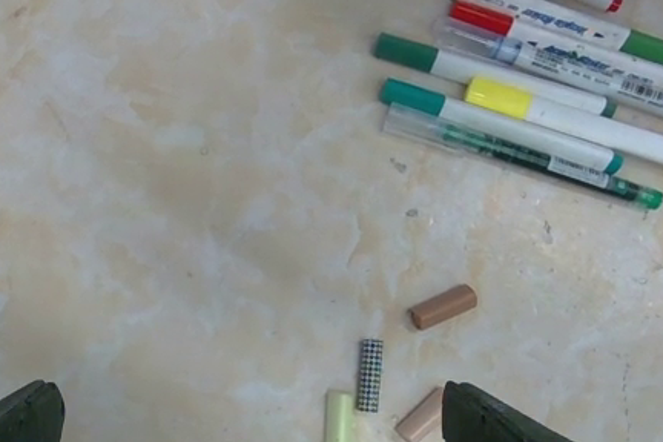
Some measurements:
Of the yellow-green cap seen at (488, 94) and the brown cap seen at (442, 307), the one the claw is nearest to is the brown cap.
